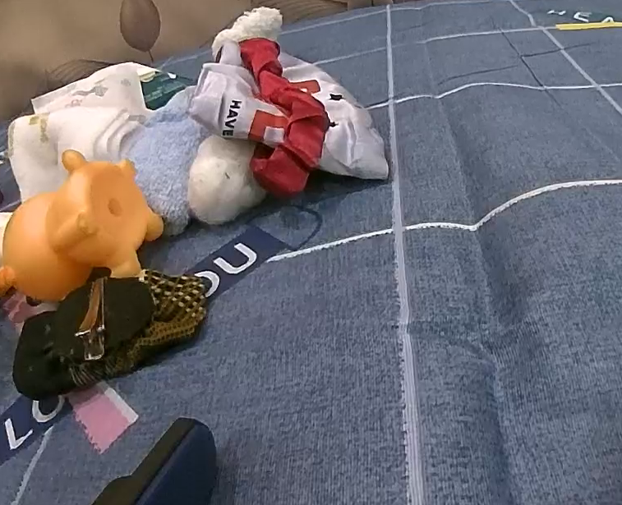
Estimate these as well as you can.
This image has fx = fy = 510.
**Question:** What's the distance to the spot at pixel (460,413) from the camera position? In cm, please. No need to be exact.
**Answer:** I'd estimate 11cm.

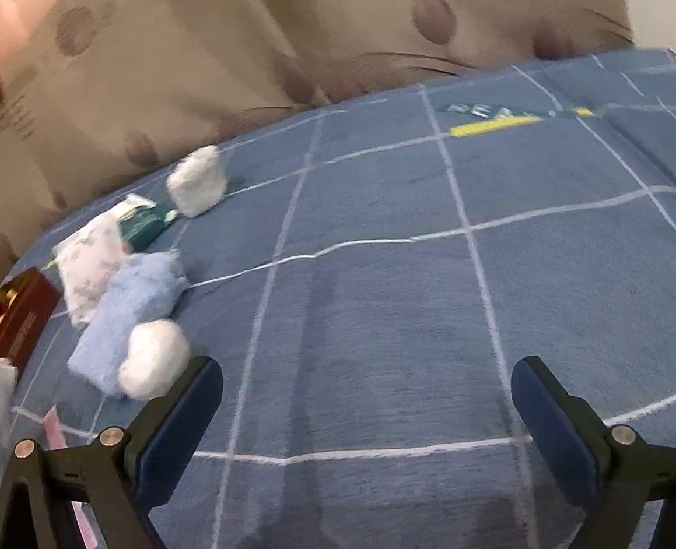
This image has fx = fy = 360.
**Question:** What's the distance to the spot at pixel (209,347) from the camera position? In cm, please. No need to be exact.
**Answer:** I'd estimate 20cm.

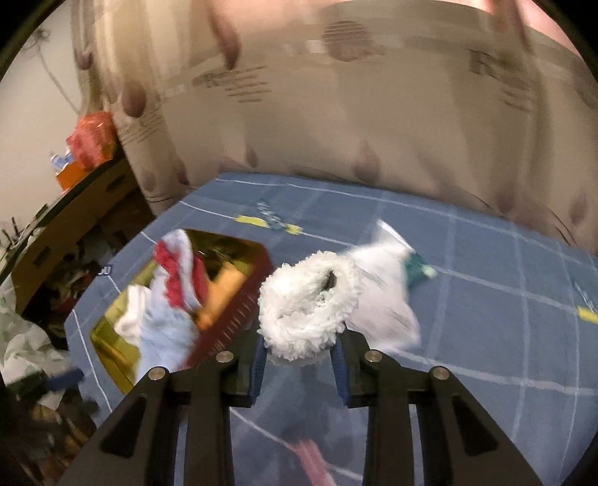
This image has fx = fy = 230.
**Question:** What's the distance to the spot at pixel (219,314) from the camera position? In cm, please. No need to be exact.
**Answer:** I'd estimate 20cm.

